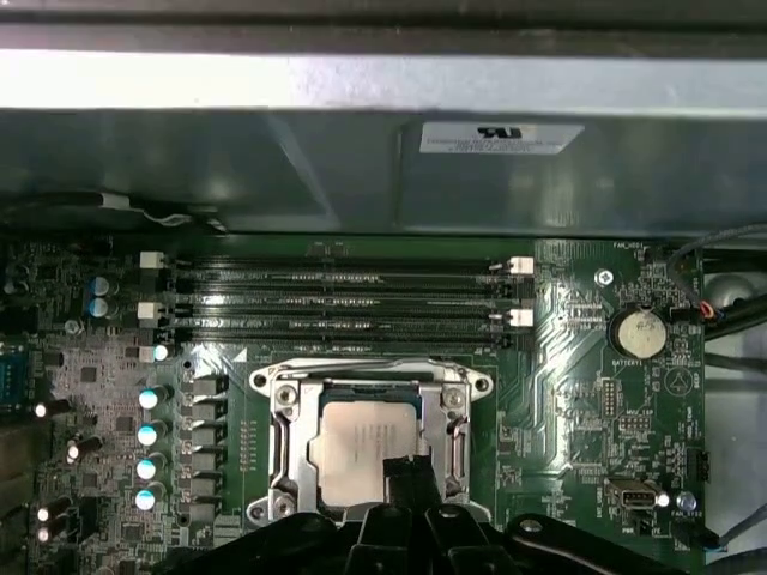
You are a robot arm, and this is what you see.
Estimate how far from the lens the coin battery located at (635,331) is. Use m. 0.20
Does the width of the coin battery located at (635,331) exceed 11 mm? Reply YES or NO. YES
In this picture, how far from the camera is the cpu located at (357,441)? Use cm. 19
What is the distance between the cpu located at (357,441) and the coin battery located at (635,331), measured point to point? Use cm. 12
